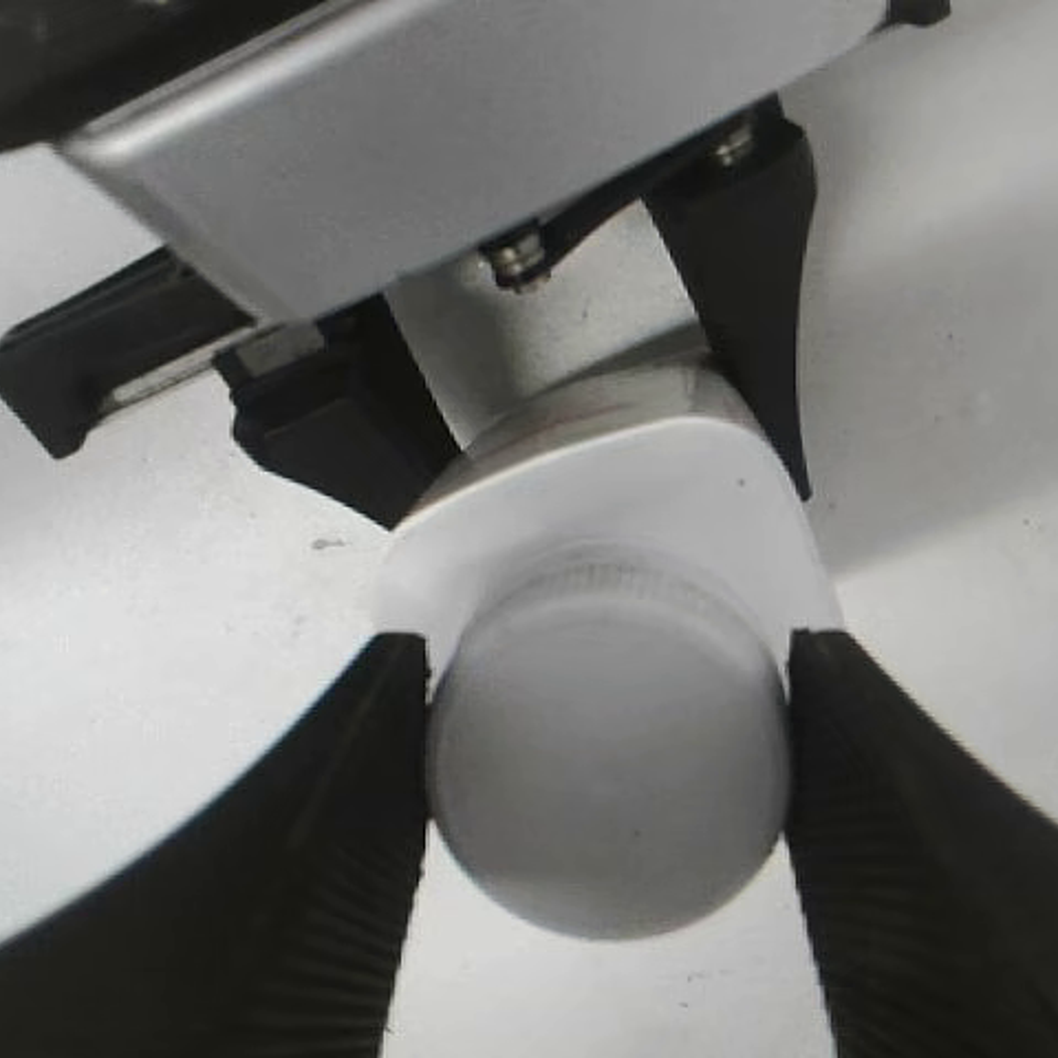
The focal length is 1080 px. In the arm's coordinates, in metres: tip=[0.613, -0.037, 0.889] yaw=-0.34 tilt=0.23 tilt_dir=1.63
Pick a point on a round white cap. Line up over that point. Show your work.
Round white cap: at (607, 761)
Going straight down, the gripper lands at: (612, 715)
Gap right in the picture ≈ 0.000 m
Gap up in the picture ≈ 0.003 m
Picture right, in the arm's axes = (cos(yaw), sin(yaw)) = (cos(-0.34), sin(-0.34)) = (0.943, -0.333)
Picture up, in the arm's axes = (-sin(yaw), cos(yaw)) = (0.333, 0.943)
Move = gap right × picture right + gap up × picture up = 0.000 × (0.943, -0.333) + 0.003 × (0.333, 0.943) = (0.001, 0.003) m
Goal = tip + move = (0.613, -0.037) + (0.001, 0.003) = (0.614, -0.034) m
Length of the move = √(0.001² + 0.003²) = 0.003 m
Lined up to begin with (within 0.02 m)? 0.003 < 0.02, so yes
